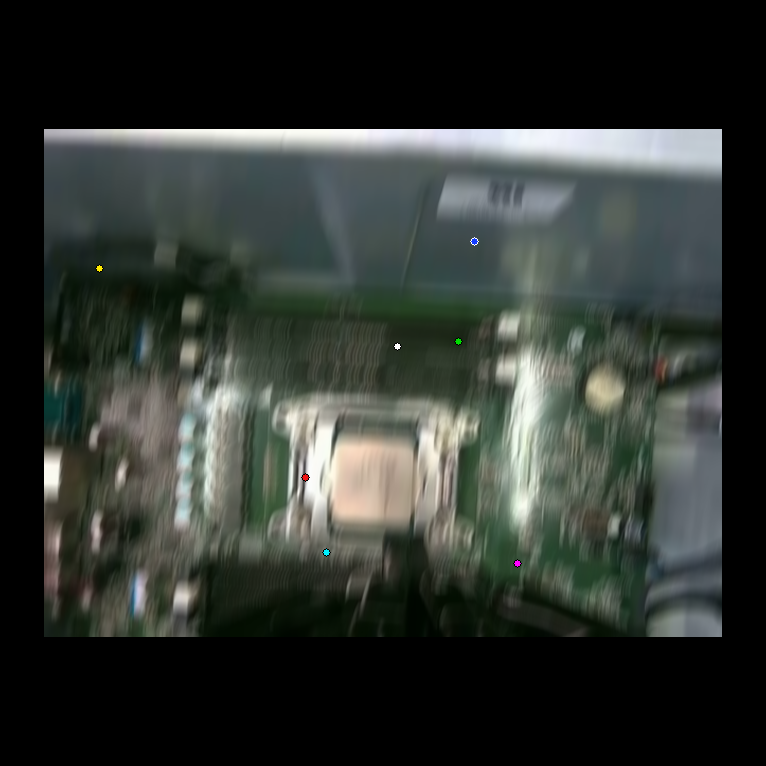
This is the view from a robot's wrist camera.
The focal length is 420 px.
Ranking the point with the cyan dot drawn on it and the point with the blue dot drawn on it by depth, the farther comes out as the point with the cyan dot drawn on it.
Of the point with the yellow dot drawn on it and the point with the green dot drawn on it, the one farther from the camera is the point with the green dot drawn on it.
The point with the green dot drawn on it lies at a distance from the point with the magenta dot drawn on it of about 12 centimeters.
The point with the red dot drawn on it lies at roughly 21 centimeters from the camera.
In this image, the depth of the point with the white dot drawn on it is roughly 21 centimeters.
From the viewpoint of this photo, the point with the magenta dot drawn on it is 21 centimeters away.
